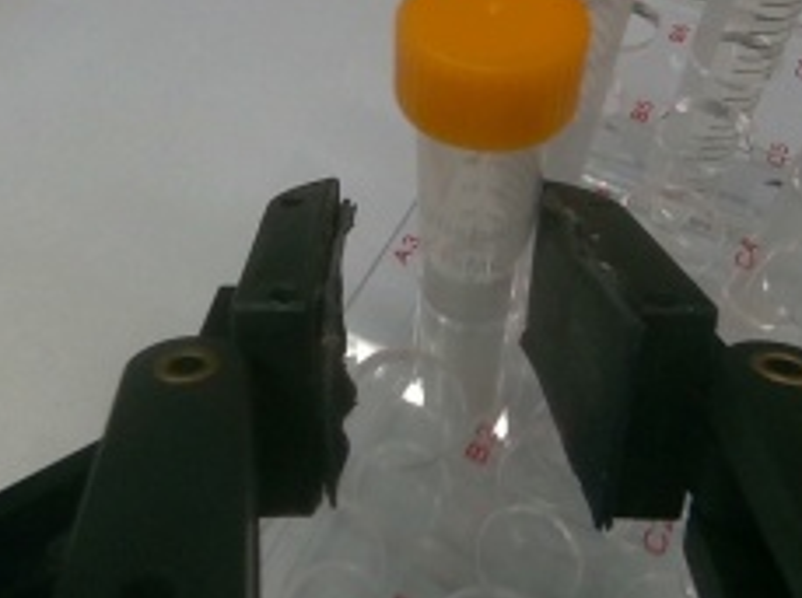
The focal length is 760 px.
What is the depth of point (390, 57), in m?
0.258
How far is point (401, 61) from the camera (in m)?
0.083
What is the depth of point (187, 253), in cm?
21.1
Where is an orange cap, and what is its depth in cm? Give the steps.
Pixel: (492, 19)
Edges: (397, 55), (583, 55)
Size in pixels = 583 - 397 = 186 px
Physical size ≈ 1.9 cm
Depth = focal length * physical size / size in pixels = 760 * 1.9 / 186 = 7.8 cm
